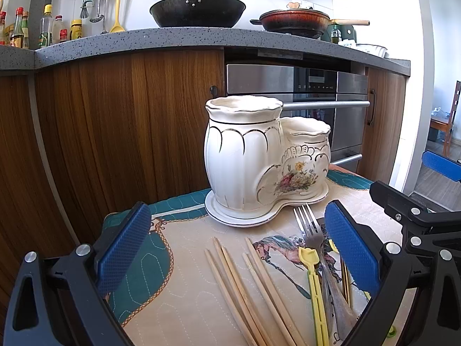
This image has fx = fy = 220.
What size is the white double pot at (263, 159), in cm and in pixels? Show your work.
Real size ≈ 14.2 cm
Opposite edges: (266, 212), (267, 97)
Size in pixels = √((267 - 266)² + (212 - 97)²) = 115 px
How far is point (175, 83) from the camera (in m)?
0.461
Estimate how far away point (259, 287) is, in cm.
17.2
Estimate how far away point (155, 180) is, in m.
0.508
